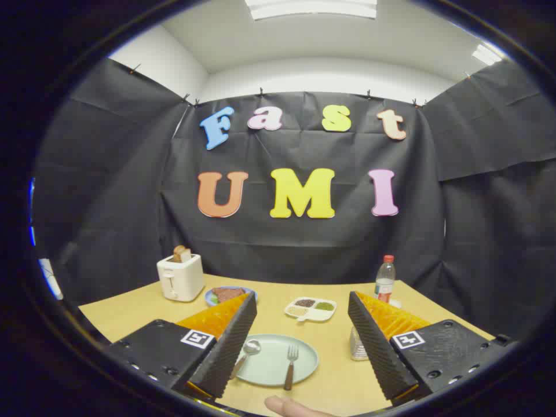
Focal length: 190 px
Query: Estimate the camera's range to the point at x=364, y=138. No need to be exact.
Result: 99 centimeters
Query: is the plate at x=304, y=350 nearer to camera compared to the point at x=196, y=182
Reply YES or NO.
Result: YES
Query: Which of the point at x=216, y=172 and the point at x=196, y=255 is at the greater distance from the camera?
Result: the point at x=216, y=172
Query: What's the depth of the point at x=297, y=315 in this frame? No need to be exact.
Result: 49 centimeters
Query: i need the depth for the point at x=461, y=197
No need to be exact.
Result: 66 centimeters
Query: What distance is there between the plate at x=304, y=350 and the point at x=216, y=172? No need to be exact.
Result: 110 centimeters
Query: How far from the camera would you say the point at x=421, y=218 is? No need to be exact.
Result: 85 centimeters
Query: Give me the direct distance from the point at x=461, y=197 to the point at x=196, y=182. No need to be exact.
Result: 163 centimeters
